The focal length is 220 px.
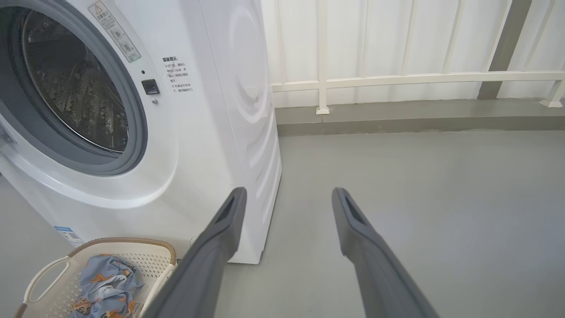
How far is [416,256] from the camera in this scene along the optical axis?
493mm

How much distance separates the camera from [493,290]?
1.337 ft

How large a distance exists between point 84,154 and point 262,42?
0.488 meters

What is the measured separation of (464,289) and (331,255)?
0.891 ft

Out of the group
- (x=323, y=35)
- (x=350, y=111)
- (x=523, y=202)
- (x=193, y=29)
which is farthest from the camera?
(x=350, y=111)

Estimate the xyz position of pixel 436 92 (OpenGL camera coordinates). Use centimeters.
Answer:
(76.1, 32.5, -105.5)

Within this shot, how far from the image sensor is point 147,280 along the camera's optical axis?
1.737 feet

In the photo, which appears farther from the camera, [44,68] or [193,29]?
[44,68]

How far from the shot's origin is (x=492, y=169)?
693 millimetres

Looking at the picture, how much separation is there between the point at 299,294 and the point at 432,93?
1112 mm

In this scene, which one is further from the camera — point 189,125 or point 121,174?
point 121,174

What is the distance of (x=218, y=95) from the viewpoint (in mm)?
324

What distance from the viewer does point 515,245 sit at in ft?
1.554

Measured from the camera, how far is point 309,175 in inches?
31.21

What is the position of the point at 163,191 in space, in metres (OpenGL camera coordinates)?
(-0.226, -0.062, -0.408)

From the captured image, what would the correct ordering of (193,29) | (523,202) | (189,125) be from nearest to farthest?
(193,29) → (189,125) → (523,202)

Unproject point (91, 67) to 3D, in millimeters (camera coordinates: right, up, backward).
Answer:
(-576, 274, -624)

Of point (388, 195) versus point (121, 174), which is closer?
point (121, 174)

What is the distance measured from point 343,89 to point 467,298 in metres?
0.921

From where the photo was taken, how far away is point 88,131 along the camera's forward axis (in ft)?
1.708

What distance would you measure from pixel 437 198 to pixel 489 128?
0.565m

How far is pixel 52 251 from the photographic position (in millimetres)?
653

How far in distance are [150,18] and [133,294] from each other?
557mm
